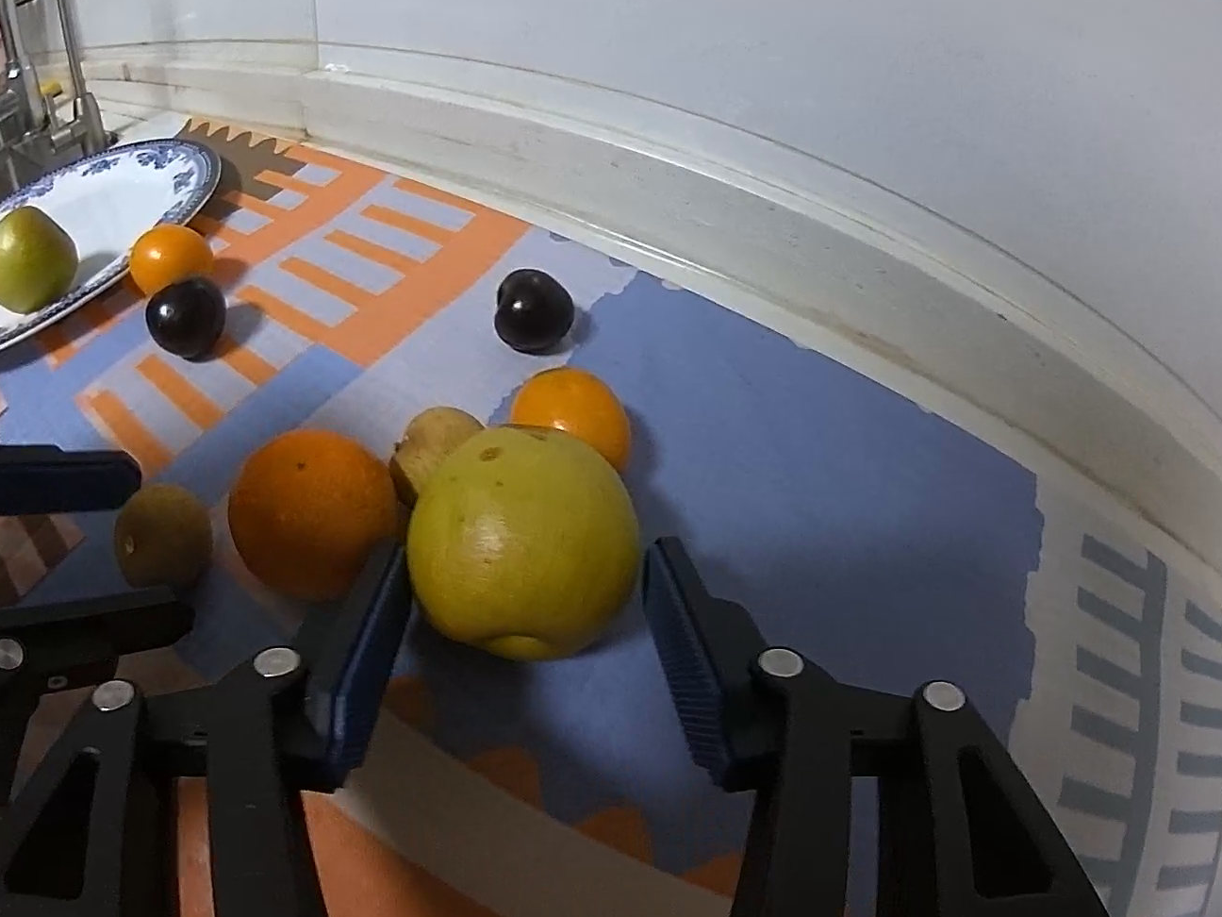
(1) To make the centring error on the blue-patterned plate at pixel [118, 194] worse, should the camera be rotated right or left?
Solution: right
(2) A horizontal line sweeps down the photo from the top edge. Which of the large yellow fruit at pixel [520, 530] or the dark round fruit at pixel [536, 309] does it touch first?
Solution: the dark round fruit
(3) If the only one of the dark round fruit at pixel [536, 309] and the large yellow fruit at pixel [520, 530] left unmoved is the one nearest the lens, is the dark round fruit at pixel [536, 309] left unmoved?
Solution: no
